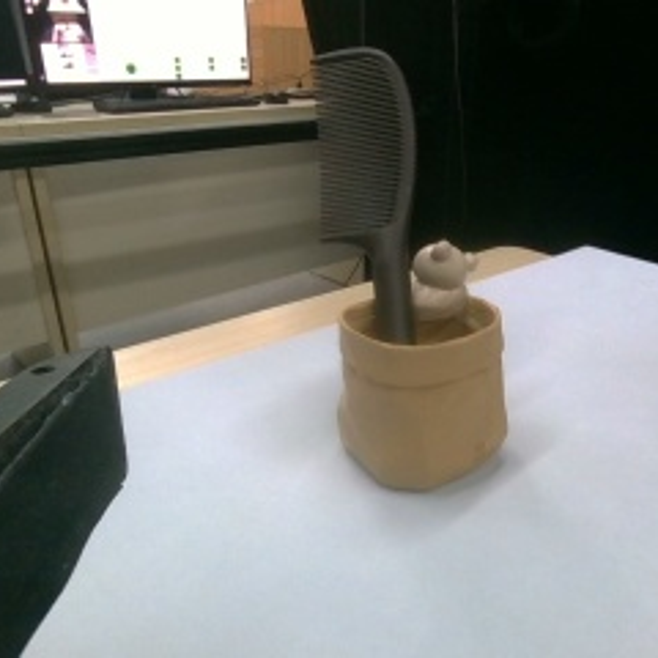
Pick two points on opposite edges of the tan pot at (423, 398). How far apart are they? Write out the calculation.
True size ≈ 8.4 cm
Edge pixels: (418, 320), (424, 490)
Apparent size = √((424 − 418)² + (490 − 320)²) = 170 px
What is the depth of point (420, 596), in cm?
22.5
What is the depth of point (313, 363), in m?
0.395
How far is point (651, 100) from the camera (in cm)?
92.0
